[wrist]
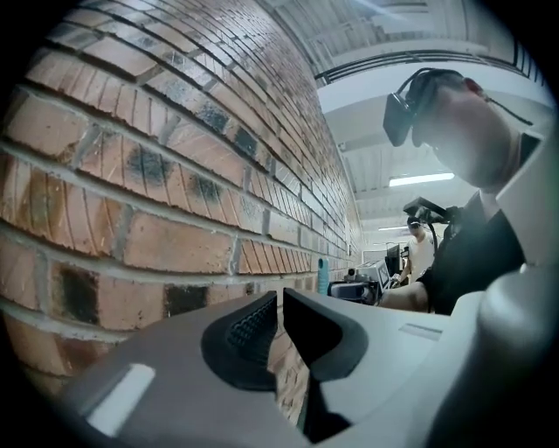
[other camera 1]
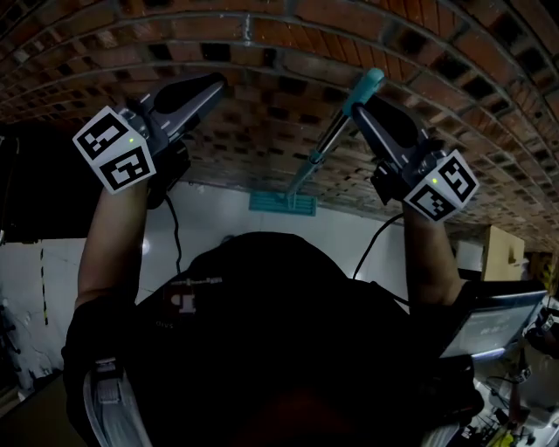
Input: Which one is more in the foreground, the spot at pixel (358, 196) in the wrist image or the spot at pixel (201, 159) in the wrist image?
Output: spot at pixel (201, 159) in the wrist image
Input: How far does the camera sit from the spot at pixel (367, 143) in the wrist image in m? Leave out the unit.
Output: 1.356
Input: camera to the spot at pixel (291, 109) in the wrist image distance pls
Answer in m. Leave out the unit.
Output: 0.378
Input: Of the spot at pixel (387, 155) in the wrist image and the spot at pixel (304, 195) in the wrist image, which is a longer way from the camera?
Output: spot at pixel (387, 155) in the wrist image
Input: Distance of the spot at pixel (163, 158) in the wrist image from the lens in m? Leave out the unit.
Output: 0.099
